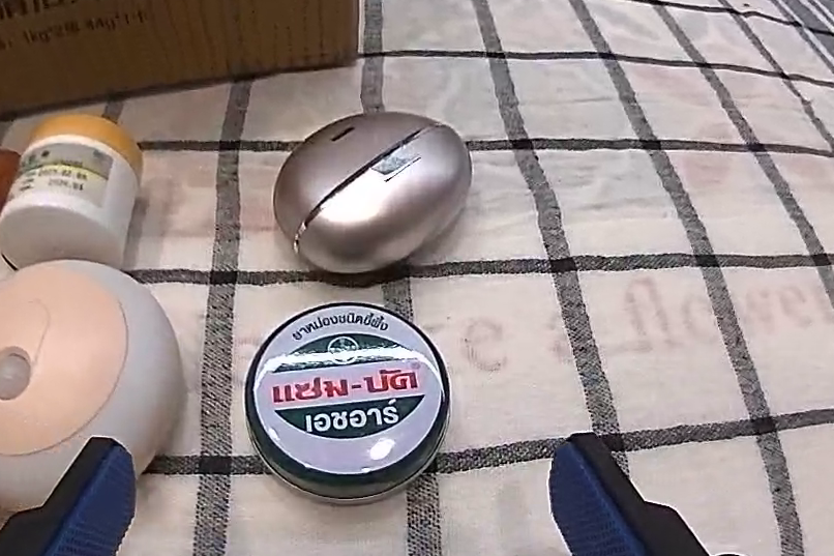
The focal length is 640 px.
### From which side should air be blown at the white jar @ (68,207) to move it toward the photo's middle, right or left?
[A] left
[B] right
A

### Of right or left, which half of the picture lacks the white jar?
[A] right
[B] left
A

